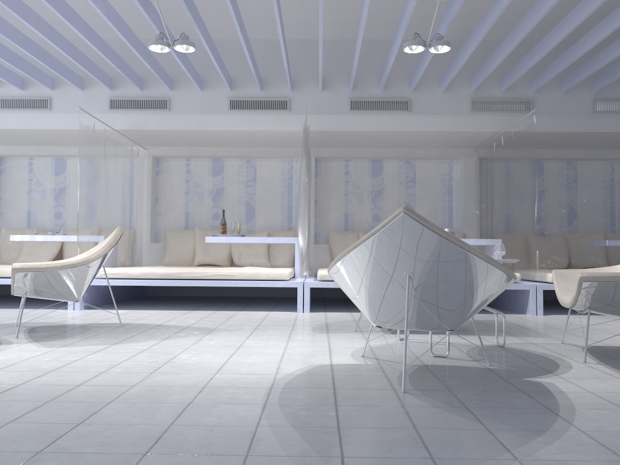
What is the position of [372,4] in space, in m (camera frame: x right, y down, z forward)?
(0.62, -2.29, 5.40)

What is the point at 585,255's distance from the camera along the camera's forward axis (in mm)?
6930

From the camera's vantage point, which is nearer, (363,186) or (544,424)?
(544,424)

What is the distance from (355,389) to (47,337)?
2.29 m

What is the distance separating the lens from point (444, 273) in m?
2.28

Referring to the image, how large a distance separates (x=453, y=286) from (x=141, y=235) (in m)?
5.58

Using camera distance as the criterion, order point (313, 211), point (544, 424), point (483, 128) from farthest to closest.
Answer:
point (313, 211)
point (483, 128)
point (544, 424)

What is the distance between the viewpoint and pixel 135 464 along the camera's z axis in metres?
1.39

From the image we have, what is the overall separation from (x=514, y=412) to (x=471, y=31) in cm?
515

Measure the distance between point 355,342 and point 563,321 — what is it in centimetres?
230

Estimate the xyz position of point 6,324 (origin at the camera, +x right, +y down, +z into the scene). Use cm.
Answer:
(-233, 70, 412)

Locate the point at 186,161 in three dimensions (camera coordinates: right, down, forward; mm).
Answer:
(-1710, -979, 7451)

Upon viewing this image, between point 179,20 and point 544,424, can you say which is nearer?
point 544,424

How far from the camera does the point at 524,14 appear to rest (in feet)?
18.3

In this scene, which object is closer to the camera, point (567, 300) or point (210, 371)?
point (210, 371)

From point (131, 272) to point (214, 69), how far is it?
8.56ft

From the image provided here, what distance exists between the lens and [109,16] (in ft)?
14.4

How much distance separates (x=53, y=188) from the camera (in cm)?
747

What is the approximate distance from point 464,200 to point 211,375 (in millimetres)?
5468

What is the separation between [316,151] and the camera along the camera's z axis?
7.23 metres

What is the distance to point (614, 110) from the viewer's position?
6178 millimetres

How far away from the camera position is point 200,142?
695cm

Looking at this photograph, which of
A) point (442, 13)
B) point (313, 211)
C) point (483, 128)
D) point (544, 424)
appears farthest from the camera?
point (313, 211)
